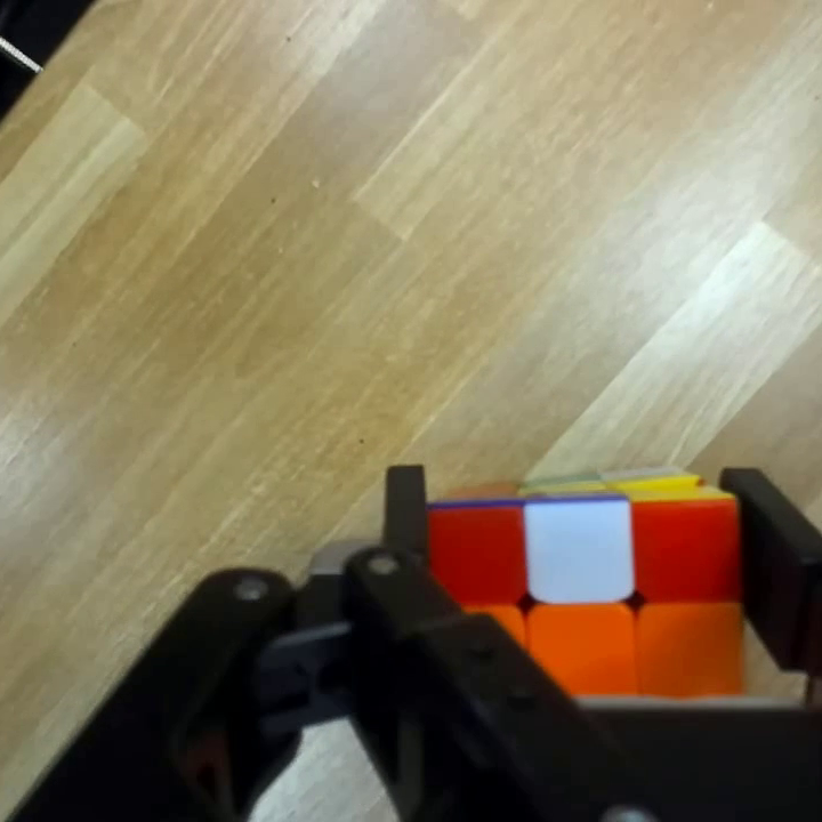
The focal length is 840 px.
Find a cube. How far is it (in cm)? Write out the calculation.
Position in the image: (579, 526)
Edge pixels: (577, 496), (581, 602)
Size in the image = √((581 − 577)² + (602 − 496)²) = 106 px
True size ≈ 1.9 cm
Depth = focal length × true size ÷ size in the image = 840 × 1.9 ÷ 106 = 15.1 cm
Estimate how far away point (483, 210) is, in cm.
20.5
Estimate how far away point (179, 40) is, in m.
0.215
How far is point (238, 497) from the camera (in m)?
0.212
